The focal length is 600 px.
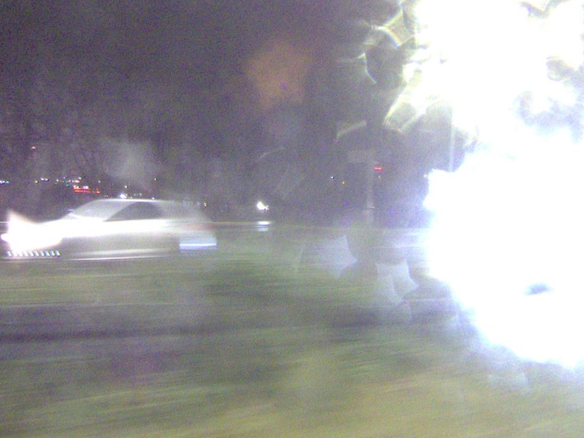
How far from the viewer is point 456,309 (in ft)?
17.4

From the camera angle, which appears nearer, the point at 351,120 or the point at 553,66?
the point at 553,66

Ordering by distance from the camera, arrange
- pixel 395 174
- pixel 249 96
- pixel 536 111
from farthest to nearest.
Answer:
pixel 395 174 > pixel 249 96 > pixel 536 111

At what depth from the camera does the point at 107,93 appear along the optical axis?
2029 cm

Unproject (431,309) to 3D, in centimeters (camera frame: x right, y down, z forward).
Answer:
(107, 68, 479)

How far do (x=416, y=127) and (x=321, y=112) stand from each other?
19.7 m

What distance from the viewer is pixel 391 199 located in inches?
1210

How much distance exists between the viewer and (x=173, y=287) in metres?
3.74

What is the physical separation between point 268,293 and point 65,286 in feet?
4.61

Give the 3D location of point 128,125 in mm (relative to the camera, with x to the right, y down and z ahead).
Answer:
(-5486, -3006, 19536)

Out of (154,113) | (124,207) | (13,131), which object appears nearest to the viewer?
(124,207)

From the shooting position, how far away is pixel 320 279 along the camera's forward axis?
4477 millimetres

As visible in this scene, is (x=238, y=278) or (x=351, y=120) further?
(x=351, y=120)

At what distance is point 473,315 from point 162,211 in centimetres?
822

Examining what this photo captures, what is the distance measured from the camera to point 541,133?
7.01m

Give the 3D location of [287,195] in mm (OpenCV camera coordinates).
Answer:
(-305, -1255, 33119)

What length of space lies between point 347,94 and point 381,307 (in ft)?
73.1

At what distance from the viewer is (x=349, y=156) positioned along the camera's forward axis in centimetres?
2328

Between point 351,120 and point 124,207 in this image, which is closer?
point 124,207

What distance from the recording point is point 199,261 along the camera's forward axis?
407 cm

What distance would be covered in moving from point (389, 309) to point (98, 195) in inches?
527

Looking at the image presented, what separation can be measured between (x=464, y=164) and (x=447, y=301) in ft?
94.8

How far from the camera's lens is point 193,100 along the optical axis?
1986cm
